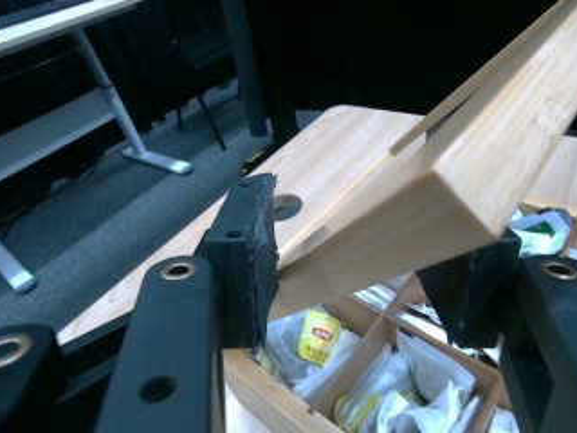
Q1. Range to the yellow-tagged tea bag? Answer in a sentence.
A1. The distance between the lens and the yellow-tagged tea bag is 25.7 cm.

Q2. How wide is the yellow-tagged tea bag, for grasping purposes? Answer in a sentence.
A2. The yellow-tagged tea bag is approximately 2.3 cm in width.

